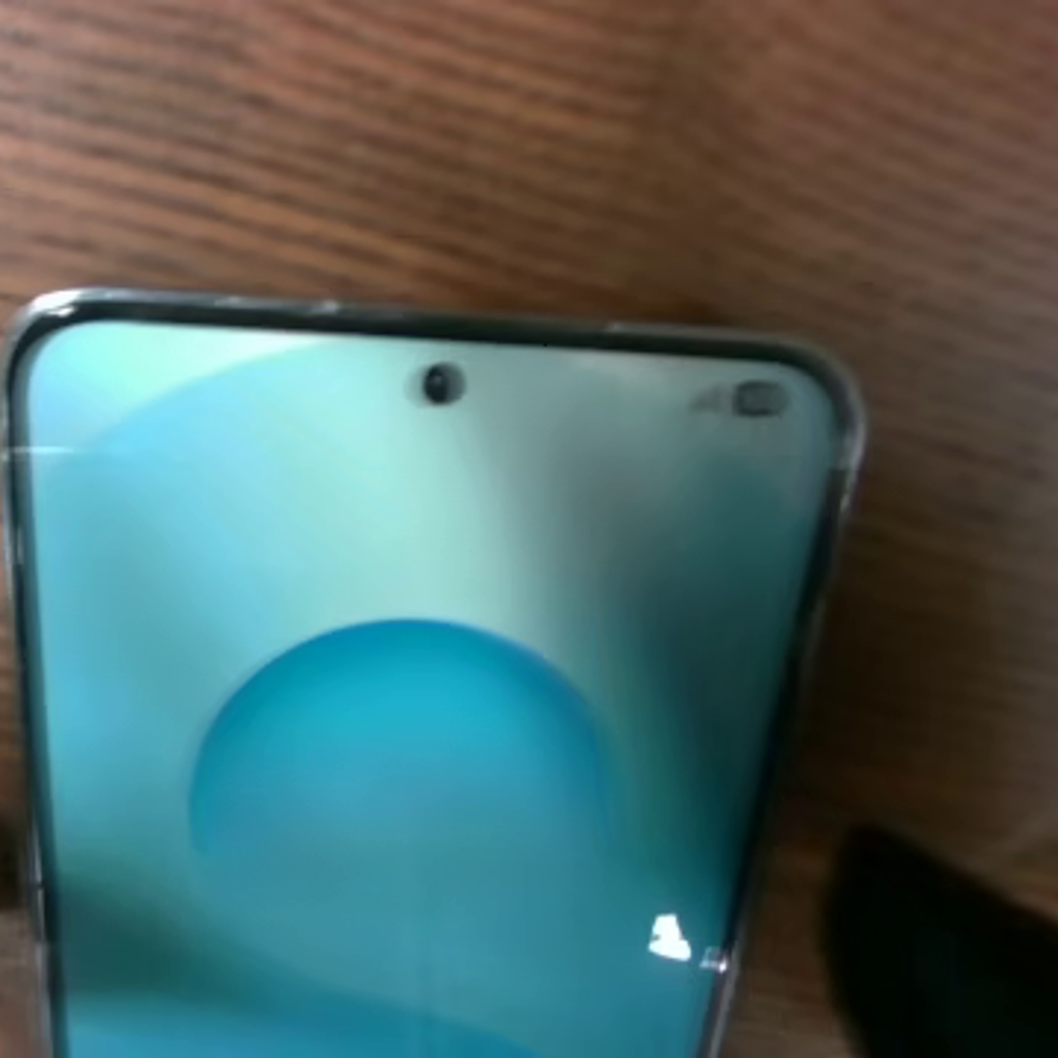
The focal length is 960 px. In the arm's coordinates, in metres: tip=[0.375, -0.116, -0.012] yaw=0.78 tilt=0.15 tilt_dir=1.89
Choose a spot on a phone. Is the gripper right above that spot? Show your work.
Phone: pixel (418, 548)
Going straight down, the gripper lands at: (395, 869)
Error right in the picture ≈ 0.002 m
Error up in the picture ≈ 0.035 m
Picture right, in the arm's axes = (cos(yaw), sin(yaw)) = (cos(0.78), sin(0.78)) = (0.711, 0.703)
Picture up, in the arm's axes = (-sin(yaw), cos(yaw)) = (-0.703, 0.711)
Move = error right * picture right + error up * picture up = 0.002 * (0.711, 0.703) + 0.035 * (-0.703, 0.711) = (-0.023, 0.026) m
Target = tip + move = (0.375, -0.116) + (-0.023, 0.026) = (0.352, -0.090) m
Distance to move = sqrt((-0.023)^2 + 0.026^2) = 0.035 m
Lined up (within 0.02 m)? 0.035 >= 0.02, so no
